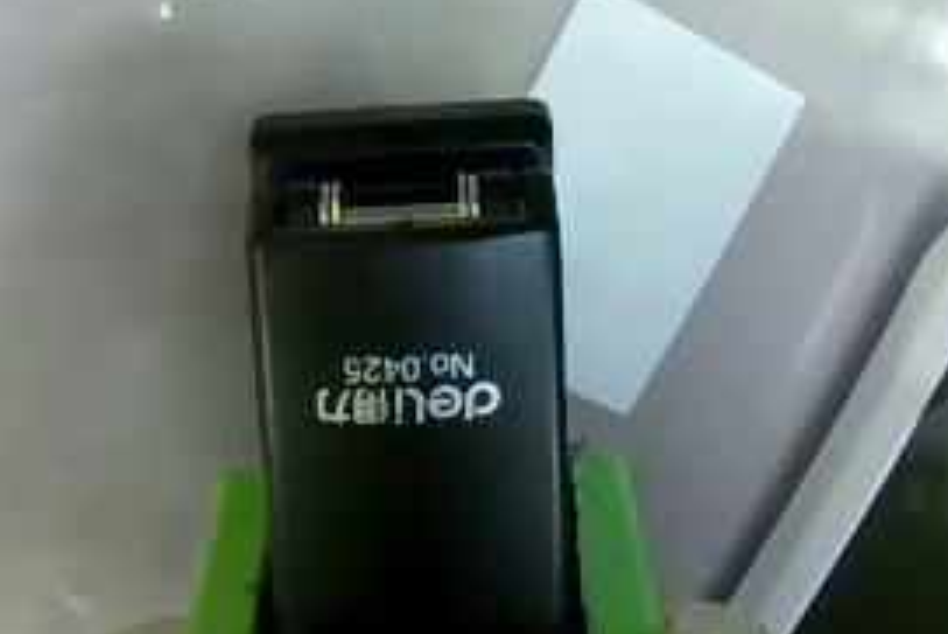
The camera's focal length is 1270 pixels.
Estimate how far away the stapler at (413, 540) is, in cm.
11.1
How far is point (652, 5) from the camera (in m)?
0.16
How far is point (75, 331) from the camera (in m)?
0.16
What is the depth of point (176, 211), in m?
0.16
